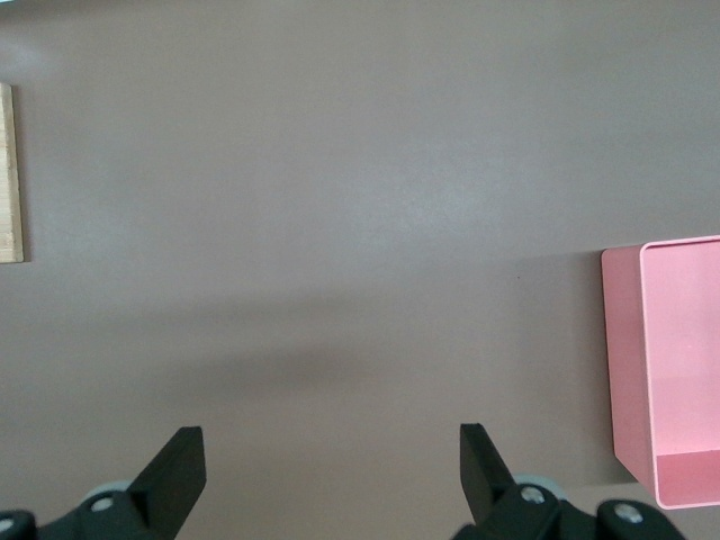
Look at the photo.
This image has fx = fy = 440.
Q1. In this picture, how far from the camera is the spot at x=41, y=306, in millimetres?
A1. I'd say 599 millimetres.

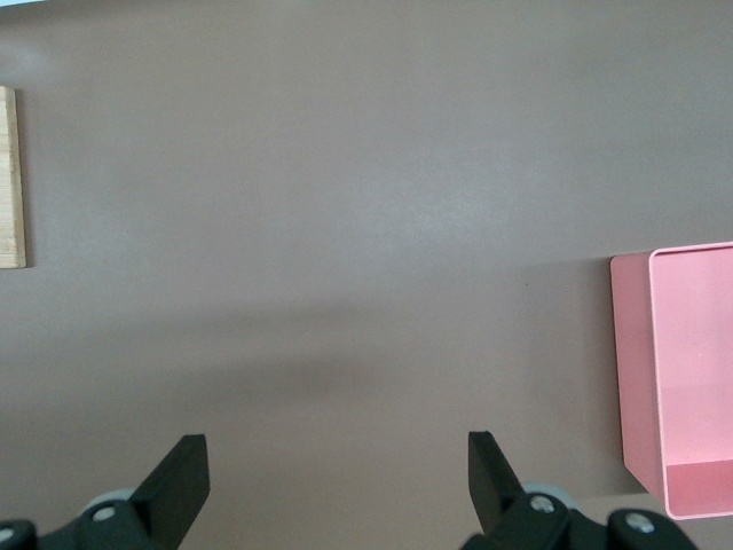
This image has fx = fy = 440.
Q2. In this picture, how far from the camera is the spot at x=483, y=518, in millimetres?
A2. I'd say 129 millimetres.

